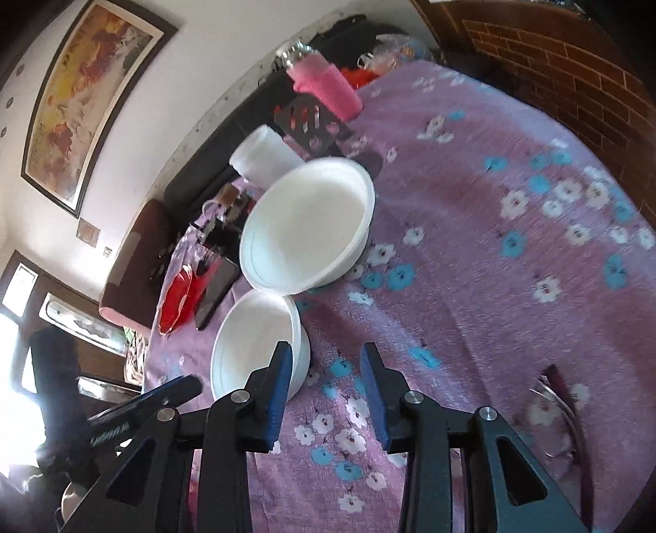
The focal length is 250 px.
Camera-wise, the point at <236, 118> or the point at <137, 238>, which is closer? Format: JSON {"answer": "point at <236, 118>"}
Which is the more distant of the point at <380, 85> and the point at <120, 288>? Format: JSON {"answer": "point at <120, 288>"}
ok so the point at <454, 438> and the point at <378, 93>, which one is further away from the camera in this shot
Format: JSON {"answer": "point at <378, 93>"}
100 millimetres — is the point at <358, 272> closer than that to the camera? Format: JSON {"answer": false}
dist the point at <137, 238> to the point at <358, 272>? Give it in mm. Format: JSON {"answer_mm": 1743}
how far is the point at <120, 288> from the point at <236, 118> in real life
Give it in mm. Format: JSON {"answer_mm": 1200}
